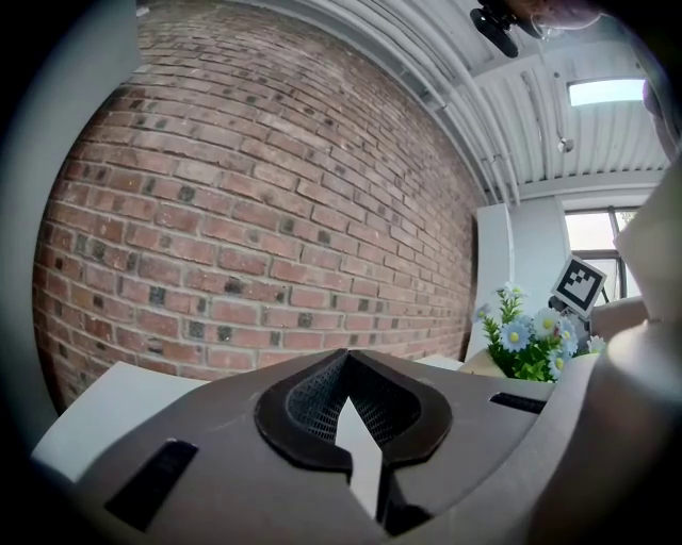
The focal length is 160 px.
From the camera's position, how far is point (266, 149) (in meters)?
0.348

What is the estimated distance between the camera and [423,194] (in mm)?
735

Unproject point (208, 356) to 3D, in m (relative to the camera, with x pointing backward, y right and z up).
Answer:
(-0.285, -0.315, -0.195)

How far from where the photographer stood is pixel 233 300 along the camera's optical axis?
325mm

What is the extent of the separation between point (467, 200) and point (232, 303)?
174.2 cm

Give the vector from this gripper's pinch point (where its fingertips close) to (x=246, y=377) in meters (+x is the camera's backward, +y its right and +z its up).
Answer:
(0.044, -0.057, 0.000)

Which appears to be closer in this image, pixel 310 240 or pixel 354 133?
pixel 310 240

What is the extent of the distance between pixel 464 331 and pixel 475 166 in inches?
67.92

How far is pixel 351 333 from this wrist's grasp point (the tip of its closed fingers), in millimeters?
415

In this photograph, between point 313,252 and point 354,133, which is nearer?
point 313,252

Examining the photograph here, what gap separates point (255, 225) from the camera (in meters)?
0.349

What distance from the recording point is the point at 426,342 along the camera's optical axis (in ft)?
2.483

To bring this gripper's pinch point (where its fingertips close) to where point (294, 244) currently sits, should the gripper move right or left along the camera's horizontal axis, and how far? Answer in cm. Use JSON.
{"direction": "left", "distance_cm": 13.5}

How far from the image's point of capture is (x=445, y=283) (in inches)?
33.99

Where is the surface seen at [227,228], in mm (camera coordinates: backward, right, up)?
(-314, -265, 101)

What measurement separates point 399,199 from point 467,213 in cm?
97.7

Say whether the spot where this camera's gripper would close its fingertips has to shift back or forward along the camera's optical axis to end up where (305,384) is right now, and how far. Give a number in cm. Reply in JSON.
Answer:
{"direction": "back", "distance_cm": 4.4}

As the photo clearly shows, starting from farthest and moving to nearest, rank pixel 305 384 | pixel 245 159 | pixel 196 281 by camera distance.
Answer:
1. pixel 245 159
2. pixel 196 281
3. pixel 305 384

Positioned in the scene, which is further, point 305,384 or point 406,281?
point 406,281

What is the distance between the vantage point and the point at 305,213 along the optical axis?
0.413 m

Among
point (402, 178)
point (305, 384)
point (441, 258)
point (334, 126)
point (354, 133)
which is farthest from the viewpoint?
point (441, 258)

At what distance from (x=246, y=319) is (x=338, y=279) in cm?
26.7

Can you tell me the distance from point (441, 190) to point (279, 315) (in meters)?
1.109

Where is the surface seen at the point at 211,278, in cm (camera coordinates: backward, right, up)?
(-29.8, -29.3, -1.3)

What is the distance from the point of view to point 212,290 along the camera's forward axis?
11.80 inches

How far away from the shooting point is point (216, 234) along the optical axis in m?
0.302

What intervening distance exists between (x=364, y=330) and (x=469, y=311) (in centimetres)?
117.1
